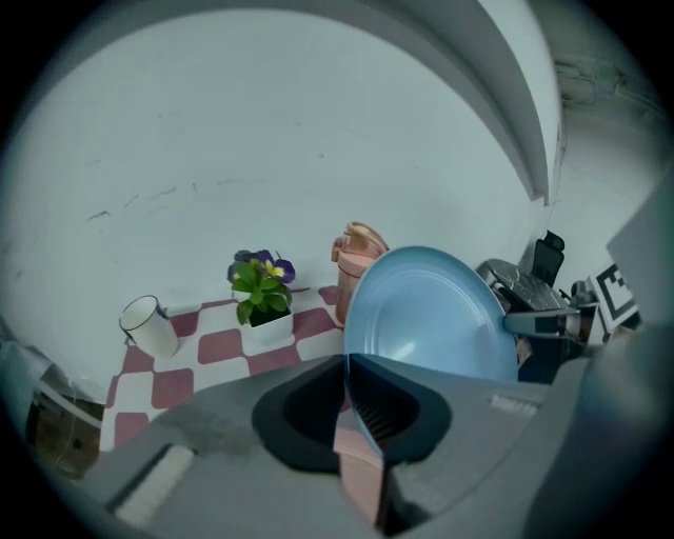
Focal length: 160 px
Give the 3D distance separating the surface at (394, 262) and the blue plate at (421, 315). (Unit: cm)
7.1
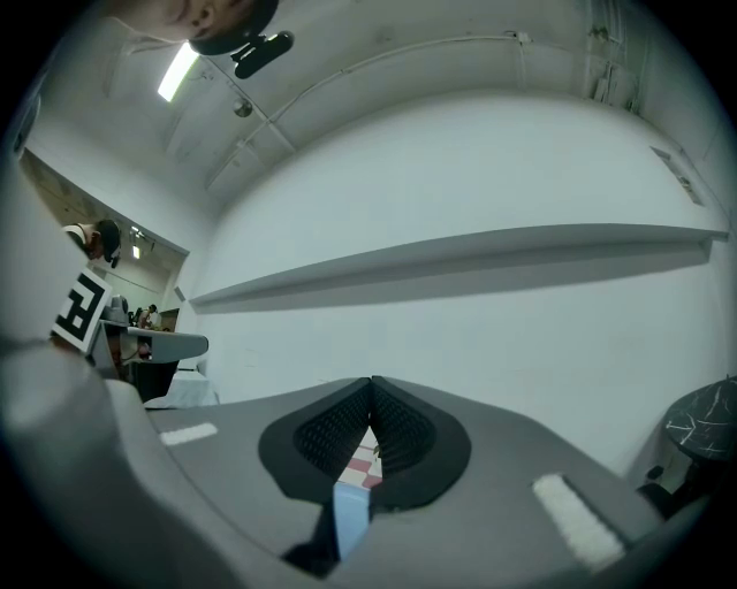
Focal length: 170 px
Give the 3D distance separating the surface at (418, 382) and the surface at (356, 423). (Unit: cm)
55.1
